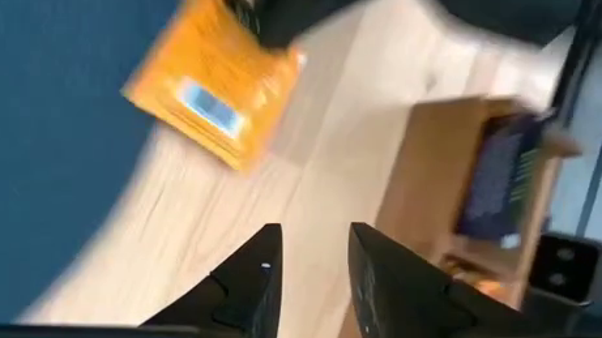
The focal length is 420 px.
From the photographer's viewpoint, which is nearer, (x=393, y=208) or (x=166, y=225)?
(x=166, y=225)

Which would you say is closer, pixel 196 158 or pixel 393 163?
pixel 196 158

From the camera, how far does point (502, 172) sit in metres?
0.210

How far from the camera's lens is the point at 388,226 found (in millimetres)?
248

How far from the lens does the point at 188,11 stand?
19.1 centimetres

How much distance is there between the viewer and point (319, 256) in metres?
0.238

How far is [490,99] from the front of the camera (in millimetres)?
226

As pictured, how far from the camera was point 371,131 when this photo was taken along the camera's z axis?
0.252 metres

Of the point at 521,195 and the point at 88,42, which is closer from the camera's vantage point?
the point at 88,42

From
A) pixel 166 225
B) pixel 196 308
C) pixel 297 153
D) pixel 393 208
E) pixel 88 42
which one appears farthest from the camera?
pixel 393 208

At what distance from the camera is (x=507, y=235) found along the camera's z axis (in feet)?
0.645

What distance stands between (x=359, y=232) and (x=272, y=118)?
5.07 inches

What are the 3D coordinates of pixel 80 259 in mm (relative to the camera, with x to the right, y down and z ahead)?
(-95, 39, 173)

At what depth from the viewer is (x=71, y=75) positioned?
0.167 m

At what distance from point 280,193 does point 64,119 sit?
0.356 ft

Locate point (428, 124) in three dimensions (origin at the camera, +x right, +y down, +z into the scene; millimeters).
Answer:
(73, -26, 252)

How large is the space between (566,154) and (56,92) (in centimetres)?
26.8

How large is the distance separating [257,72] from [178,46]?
0.137 feet

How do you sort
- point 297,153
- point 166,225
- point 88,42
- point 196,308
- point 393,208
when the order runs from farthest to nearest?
point 393,208 > point 297,153 > point 166,225 > point 88,42 > point 196,308

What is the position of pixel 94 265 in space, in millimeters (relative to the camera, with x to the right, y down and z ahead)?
(-90, 42, 177)

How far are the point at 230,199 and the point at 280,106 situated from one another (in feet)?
0.178

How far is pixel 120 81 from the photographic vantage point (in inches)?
6.98

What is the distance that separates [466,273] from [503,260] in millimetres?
47
